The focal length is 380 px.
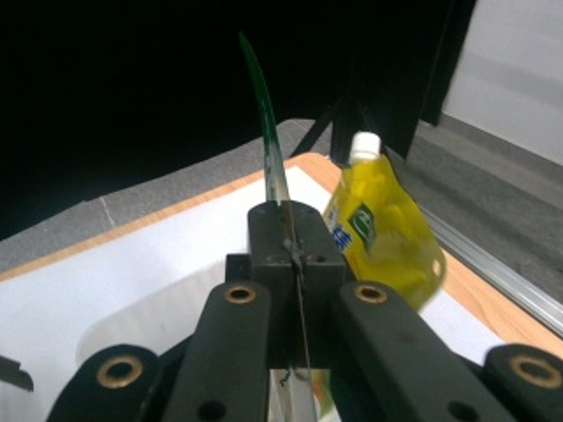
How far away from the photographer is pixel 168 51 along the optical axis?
1146 mm

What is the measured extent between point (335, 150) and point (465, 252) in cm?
64.9

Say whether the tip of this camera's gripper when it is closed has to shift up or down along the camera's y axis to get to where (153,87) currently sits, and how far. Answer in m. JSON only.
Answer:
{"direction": "up", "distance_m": 0.401}

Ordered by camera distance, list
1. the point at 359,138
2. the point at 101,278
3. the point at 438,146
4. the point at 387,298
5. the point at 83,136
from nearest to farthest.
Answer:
the point at 387,298, the point at 359,138, the point at 101,278, the point at 83,136, the point at 438,146

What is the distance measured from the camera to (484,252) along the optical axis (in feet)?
4.277

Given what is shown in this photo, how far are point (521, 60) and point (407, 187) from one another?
60.4 cm

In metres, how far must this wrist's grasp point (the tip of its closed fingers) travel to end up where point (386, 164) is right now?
0.166

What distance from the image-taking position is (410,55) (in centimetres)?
123.2

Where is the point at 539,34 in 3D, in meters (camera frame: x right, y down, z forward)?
(0.888, -0.613, 1.402)

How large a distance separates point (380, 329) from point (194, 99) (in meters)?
1.327

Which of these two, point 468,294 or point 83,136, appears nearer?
point 468,294

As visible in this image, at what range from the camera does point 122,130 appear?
3.956 feet

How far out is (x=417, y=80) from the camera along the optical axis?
4.098ft

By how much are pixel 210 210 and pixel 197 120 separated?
35.53 inches

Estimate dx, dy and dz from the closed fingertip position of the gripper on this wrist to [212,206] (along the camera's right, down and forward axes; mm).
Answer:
(-97, -13, 420)

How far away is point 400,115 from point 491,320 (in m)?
1.083

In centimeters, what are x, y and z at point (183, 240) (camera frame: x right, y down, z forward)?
(-12.7, 3.8, 48.6)

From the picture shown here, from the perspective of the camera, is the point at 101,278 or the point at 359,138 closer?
the point at 359,138

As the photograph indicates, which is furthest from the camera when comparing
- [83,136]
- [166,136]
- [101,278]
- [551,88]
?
[551,88]

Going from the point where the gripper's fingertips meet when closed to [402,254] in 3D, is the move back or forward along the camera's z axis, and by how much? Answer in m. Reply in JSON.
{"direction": "forward", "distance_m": 0.113}

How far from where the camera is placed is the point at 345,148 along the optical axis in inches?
64.67

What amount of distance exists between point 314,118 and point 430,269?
1.540 meters

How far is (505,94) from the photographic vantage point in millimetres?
1585

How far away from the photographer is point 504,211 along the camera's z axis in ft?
4.778

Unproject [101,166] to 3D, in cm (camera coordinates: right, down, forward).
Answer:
(-60.7, -15.1, 123.6)

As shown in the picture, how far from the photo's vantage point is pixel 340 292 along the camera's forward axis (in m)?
0.073

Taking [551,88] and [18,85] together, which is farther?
[551,88]
